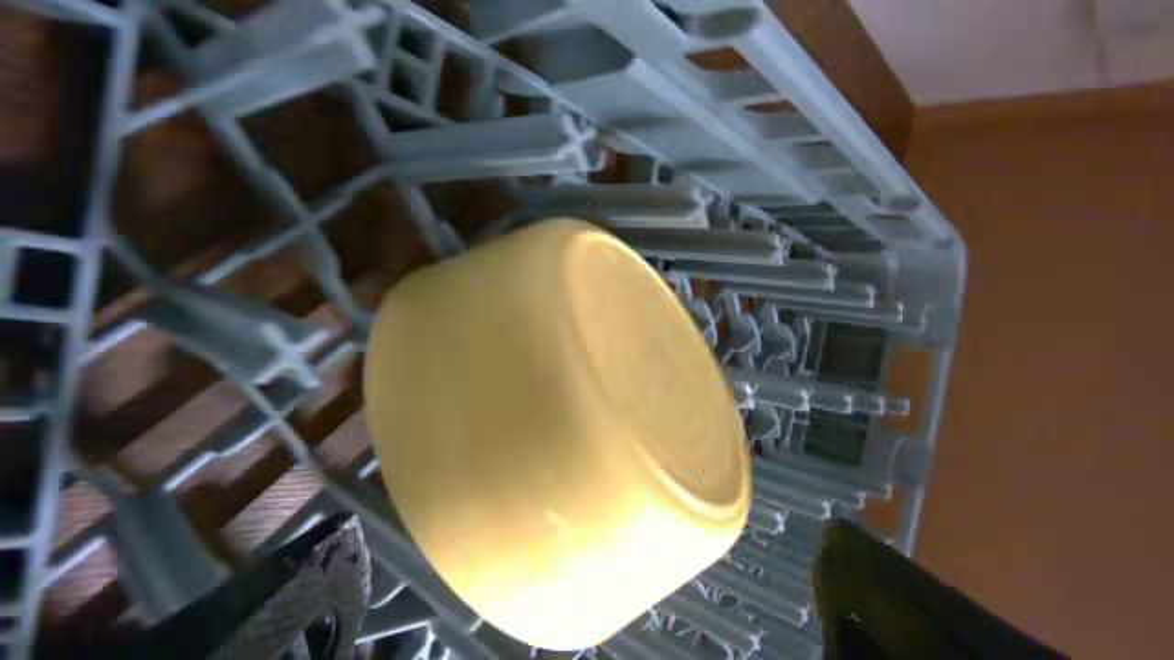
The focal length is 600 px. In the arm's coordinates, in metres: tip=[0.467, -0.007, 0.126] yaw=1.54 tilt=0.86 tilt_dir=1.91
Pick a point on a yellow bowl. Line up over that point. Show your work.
Yellow bowl: pixel (560, 431)
Spot straight below the gripper: (413, 466)
Error right in the picture ≈ 0.022 m
Error up in the picture ≈ 0.008 m
Picture right, in the arm's axes = (cos(yaw), sin(yaw)) = (cos(1.54), sin(1.54)) = (0.031, 1.000)
Picture up, in the arm's axes = (-sin(yaw), cos(yaw)) = (-1.000, 0.031)
Move = error right · picture right + error up · picture up = 0.022 · (0.031, 1.000) + 0.008 · (-1.000, 0.031) = (-0.007, 0.022) m
Goal = tip + move = (0.467, -0.007) + (-0.007, 0.022) = (0.460, 0.015) m
Distance to move = √((-0.007)² + 0.022²) = 0.023 m
Already lined up (within 0.02 m)? 0.023 ≥ 0.02, so no
